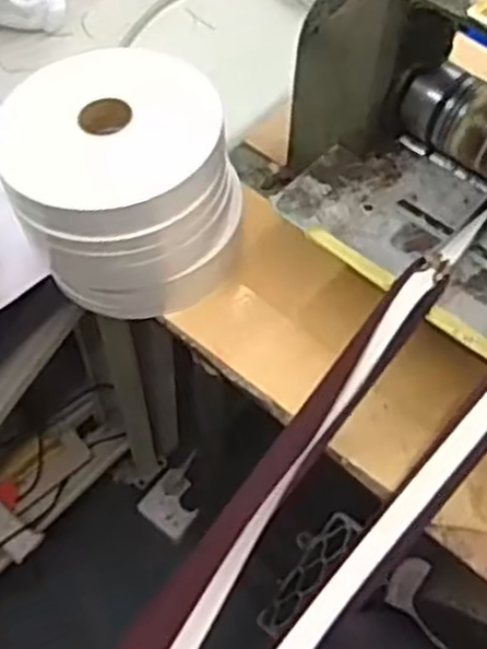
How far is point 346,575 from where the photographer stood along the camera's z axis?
1.603 feet

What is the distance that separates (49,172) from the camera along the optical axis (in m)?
0.588

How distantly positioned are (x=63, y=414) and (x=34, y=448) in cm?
6.4

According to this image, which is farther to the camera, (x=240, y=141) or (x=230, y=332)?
(x=240, y=141)

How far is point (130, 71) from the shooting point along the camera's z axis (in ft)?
2.071

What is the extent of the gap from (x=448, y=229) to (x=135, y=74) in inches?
10.35

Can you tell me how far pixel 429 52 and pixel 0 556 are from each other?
841 mm

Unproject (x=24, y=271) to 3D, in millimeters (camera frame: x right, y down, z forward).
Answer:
(-185, -45, 698)

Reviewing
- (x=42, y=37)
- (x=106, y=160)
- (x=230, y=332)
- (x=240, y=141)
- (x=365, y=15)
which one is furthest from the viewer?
(x=42, y=37)

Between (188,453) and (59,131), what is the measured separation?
85.8 cm

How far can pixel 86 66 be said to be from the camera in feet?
2.096

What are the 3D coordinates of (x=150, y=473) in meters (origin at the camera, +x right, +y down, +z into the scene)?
(-0.155, 0.247, 1.372)

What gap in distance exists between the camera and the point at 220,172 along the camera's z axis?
62.3 centimetres

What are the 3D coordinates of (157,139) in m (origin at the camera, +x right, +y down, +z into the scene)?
(-0.063, -0.135, 0.602)

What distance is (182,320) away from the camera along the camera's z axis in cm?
66.5

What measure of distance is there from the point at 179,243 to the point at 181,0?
47.8 centimetres

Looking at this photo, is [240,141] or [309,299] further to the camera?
[240,141]

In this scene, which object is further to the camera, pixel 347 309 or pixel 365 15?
pixel 347 309

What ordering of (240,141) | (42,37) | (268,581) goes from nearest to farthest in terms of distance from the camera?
(240,141) → (42,37) → (268,581)

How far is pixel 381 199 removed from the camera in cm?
61.9

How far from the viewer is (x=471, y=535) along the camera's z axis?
0.583m

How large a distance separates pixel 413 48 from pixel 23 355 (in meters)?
0.530

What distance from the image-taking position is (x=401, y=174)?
2.075ft
